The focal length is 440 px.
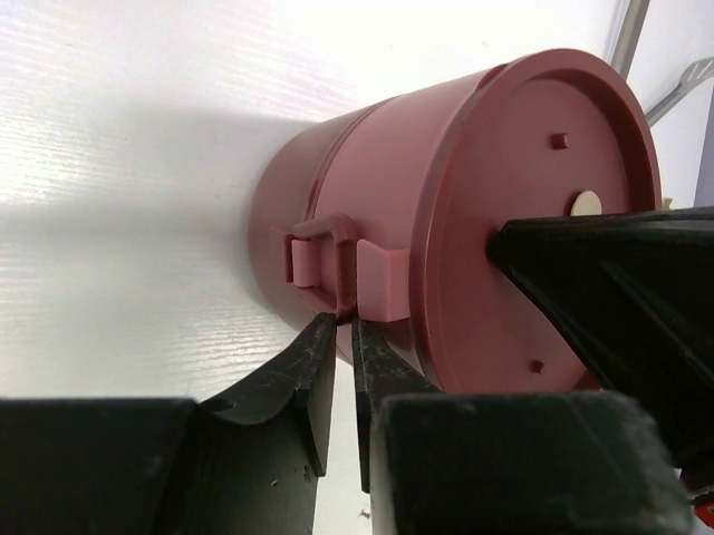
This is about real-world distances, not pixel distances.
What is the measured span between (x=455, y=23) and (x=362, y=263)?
0.278m

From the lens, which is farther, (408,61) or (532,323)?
(408,61)

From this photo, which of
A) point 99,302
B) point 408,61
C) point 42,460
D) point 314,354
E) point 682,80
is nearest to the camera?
point 42,460

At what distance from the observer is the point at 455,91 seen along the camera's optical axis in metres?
0.137

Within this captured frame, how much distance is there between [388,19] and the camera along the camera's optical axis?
0.292 meters

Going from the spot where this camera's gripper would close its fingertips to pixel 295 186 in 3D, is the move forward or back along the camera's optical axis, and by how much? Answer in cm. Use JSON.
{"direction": "forward", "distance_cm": 5.3}

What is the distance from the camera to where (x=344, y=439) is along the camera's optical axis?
1.048 feet

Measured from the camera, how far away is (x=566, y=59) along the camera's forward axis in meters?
0.143

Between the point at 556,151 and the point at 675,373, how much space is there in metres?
0.085

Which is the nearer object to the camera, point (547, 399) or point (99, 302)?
point (547, 399)

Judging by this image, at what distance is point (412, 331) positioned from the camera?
0.420 feet

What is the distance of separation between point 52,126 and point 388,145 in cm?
16.3

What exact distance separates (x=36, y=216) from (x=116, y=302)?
2.11 inches

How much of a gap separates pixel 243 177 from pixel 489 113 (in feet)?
0.534

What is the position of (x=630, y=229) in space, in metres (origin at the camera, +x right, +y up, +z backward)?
(0.072, 0.012, -0.116)

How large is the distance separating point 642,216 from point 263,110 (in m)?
0.206

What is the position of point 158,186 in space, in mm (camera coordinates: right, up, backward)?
(-106, 46, -228)

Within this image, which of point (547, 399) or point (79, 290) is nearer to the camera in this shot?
point (547, 399)

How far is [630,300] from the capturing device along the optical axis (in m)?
0.119

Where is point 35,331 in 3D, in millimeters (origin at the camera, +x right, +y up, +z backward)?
(-156, -28, -207)

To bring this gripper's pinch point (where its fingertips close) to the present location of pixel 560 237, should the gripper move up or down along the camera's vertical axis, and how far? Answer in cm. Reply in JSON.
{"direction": "up", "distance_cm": 2.7}

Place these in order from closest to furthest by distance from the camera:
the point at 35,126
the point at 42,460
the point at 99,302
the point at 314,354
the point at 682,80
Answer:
the point at 42,460 → the point at 314,354 → the point at 35,126 → the point at 99,302 → the point at 682,80

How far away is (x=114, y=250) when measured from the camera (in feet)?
0.724

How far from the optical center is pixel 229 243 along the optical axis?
0.830 feet

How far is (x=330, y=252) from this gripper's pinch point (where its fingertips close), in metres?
0.024

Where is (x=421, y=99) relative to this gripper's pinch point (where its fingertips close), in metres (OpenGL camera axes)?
(0.027, 0.077, -0.003)

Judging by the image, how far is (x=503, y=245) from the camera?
0.143 meters
